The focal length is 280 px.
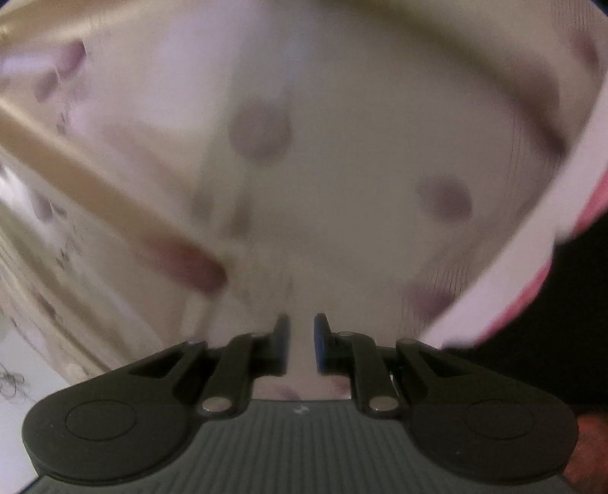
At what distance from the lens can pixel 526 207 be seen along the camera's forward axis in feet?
0.91

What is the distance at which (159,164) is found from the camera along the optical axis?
1.140 ft

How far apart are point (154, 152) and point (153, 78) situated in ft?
0.35

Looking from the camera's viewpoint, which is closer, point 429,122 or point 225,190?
point 429,122

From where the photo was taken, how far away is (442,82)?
0.23 meters

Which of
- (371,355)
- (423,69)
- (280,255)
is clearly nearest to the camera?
(371,355)

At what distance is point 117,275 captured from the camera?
0.50m

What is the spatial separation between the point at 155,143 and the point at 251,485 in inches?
15.71

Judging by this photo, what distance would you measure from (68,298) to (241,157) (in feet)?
1.90

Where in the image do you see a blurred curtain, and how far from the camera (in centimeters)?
(304, 171), 32.4 centimeters

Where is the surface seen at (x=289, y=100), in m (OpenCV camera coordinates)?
(-0.009, -0.168, 0.281)

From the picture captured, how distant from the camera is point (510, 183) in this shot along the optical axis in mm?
270

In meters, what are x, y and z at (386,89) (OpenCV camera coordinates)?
(0.094, -0.173, 0.256)

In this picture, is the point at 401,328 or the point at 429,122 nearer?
the point at 429,122

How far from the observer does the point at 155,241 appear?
348 mm

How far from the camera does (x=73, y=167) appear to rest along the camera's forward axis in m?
0.34

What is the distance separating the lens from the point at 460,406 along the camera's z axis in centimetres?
4.8

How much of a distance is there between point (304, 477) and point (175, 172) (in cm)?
38.5

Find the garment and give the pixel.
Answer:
(500,282)
